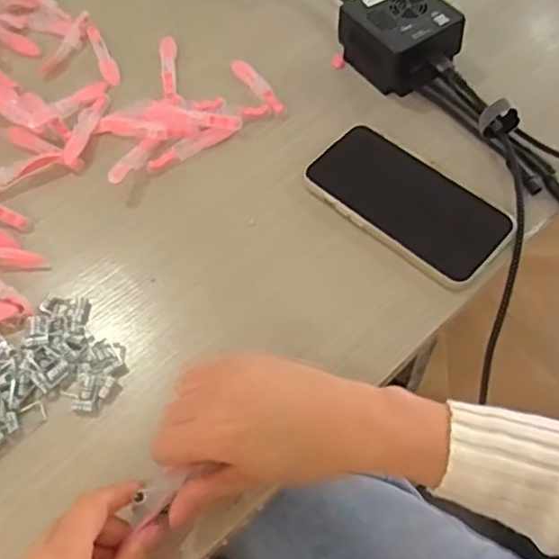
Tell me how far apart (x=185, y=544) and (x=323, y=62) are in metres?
0.389

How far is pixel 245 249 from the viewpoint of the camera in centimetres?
44.2

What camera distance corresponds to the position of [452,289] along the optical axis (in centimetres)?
41.3

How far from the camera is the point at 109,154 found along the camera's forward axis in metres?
0.495

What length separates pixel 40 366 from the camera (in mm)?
397

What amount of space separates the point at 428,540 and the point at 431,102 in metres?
0.326

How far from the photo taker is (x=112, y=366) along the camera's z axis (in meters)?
0.401

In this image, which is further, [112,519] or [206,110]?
[206,110]

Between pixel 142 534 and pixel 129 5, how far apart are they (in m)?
0.465

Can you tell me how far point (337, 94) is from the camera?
20.23 inches

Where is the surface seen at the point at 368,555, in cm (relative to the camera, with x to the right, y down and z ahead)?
(5.6, 17.3, 39.9)

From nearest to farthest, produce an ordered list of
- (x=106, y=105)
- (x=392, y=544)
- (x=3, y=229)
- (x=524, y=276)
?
(x=392, y=544)
(x=3, y=229)
(x=106, y=105)
(x=524, y=276)

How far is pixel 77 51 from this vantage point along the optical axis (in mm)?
556

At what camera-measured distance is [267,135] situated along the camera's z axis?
1.596 ft

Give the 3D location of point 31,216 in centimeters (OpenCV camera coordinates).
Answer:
(-18.4, -4.7, 46.6)

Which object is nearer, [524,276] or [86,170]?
[86,170]

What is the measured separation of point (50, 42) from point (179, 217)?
0.232 metres

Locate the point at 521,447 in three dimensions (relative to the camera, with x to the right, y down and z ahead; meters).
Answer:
(0.128, 0.088, 0.331)

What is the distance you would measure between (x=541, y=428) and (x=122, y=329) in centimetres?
26.2

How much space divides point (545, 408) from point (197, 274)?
38.99 inches

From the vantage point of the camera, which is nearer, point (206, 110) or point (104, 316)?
point (104, 316)

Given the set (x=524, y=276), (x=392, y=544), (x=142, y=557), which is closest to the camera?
(x=142, y=557)

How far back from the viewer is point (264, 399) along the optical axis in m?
0.328
